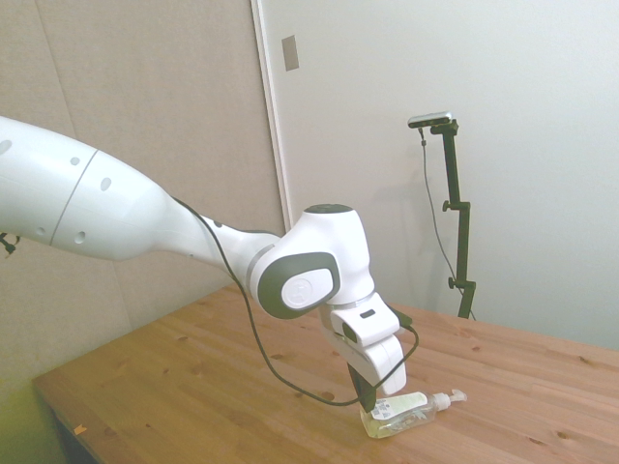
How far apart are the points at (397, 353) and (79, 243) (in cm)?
39.1
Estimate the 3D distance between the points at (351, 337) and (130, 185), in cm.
33.0
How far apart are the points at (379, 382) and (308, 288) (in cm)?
16.6
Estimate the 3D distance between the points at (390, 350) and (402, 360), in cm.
2.3
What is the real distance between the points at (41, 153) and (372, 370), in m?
0.454
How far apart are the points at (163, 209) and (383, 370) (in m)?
0.336
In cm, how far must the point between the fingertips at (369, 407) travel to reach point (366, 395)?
4.1
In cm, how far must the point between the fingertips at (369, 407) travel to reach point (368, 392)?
4.3
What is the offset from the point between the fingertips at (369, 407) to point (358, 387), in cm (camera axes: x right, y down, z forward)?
-2.1, -3.9, -1.3
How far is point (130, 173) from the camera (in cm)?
38.7
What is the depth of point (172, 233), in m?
0.484
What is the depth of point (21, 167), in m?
0.331
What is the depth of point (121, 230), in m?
0.373
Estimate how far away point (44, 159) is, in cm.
34.0
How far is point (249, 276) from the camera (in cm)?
50.0
